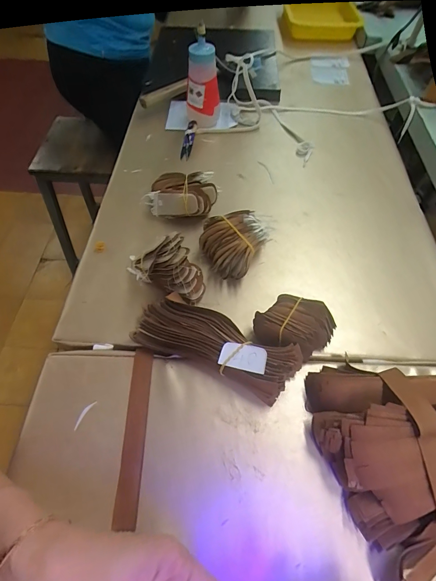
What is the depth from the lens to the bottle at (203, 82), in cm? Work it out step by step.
Edges: (203, 24), (203, 128)
True size parallel to the image plane ~ 18.4 cm
Size in the image = 128 - 24 = 104 px
Focal length ~ 310 px
Distance = focal length * true size / size in the image = 310 * 18.4 / 104 = 54.8 cm
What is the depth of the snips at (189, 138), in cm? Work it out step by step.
Edges: (194, 121), (186, 160)
True size parallel to the image plane ~ 7.5 cm
Size in the image = sqrt((194 - 186)**2 + (160 - 121)**2) = 40 px
Distance = focal length * true size / size in the image = 310 * 7.5 / 40 = 58.1 cm
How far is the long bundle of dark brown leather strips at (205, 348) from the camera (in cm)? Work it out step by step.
Edges: (144, 309), (291, 378)
True size parallel to the image plane ~ 18.3 cm
Size in the image = sqrt((291 - 144)**2 + (378 - 309)**2) = 162 px
Distance = focal length * true size / size in the image = 310 * 18.3 / 162 = 35.0 cm
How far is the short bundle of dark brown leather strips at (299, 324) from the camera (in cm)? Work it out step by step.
Edges: (256, 312), (329, 342)
True size parallel to the image plane ~ 9.3 cm
Size in the image = sqrt((329 - 256)**2 + (342 - 312)**2) = 79 px
Distance = focal length * true size / size in the image = 310 * 9.3 / 79 = 36.5 cm
